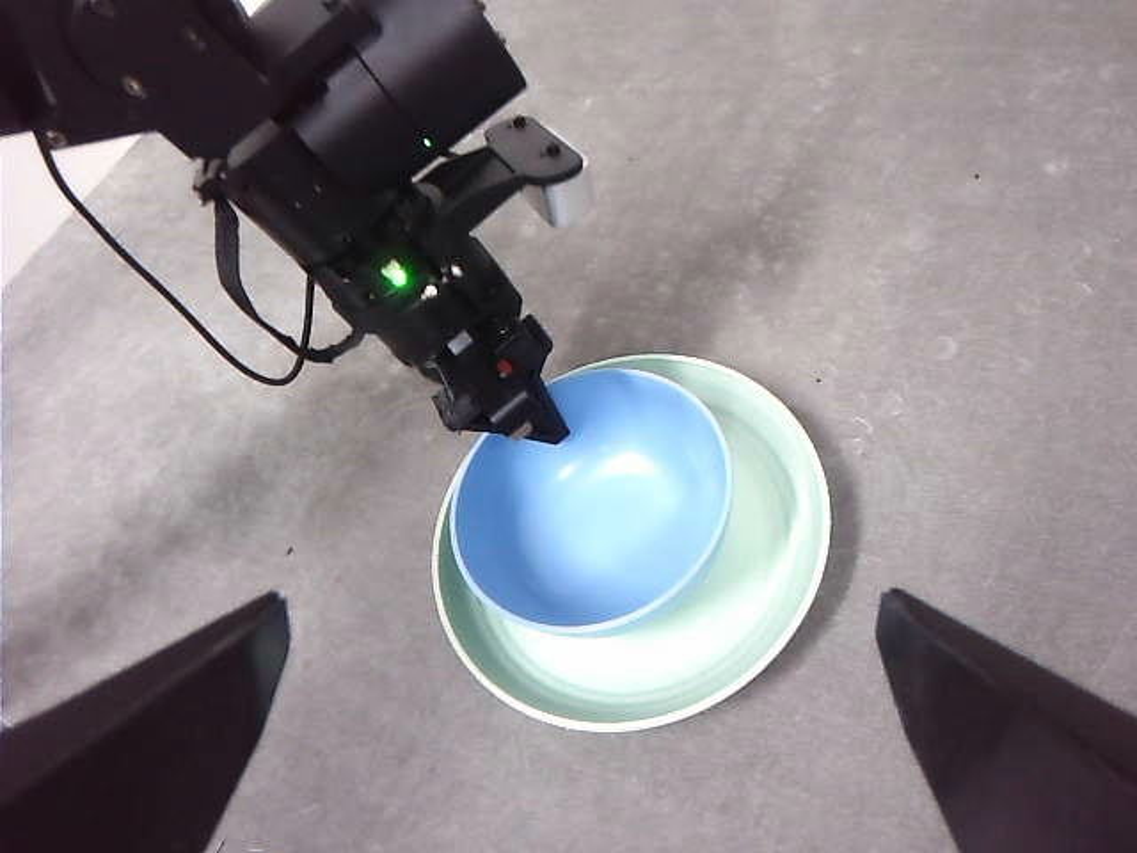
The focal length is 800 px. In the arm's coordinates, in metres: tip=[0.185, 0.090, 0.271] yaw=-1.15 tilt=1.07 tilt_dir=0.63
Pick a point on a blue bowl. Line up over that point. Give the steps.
Blue bowl: pixel (578, 534)
Going straight down, the gripper lands: below the picture
Gap right in the picture ≈ -0.090 m
Gap up in the picture ≈ 0.159 m
Picture right, in the arm's axes = (cos(yaw), sin(yaw)) = (cos(-1.15), sin(-1.15)) = (0.408, -0.913)
Picture up, in the arm's axes = (-sin(yaw), cos(yaw)) = (0.913, 0.408)
Move = gap right × picture right + gap up × picture up = -0.090 × (0.408, -0.913) + 0.159 × (0.913, 0.408) = (0.108, 0.147) m
New position = tip + move = (0.185, 0.090) + (0.108, 0.147) = (0.293, 0.237) m
Distance to move = √(0.108² + 0.147²) = 0.182 m
Lined up already (within 0.02 m)? 0.182 ≥ 0.02, so no
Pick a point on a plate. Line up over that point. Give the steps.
Plate: pixel (645, 676)
Going straight down, the gripper lands: below the picture
Gap right in the picture ≈ -0.059 m
Gap up in the picture ≈ 0.083 m
Picture right, in the arm's axes = (cos(yaw), sin(yaw)) = (cos(-1.15), sin(-1.15)) = (0.408, -0.913)
Picture up, in the arm's axes = (-sin(yaw), cos(yaw)) = (0.913, 0.408)
Move = gap right × picture right + gap up × picture up = -0.059 × (0.408, -0.913) + 0.083 × (0.913, 0.408) = (0.052, 0.088) m
New position = tip + move = (0.185, 0.090) + (0.052, 0.088) = (0.237, 0.178) m
Distance to move = √(0.052² + 0.088²) = 0.102 m
Lined up already (within 0.02 m)? 0.102 ≥ 0.02, so no
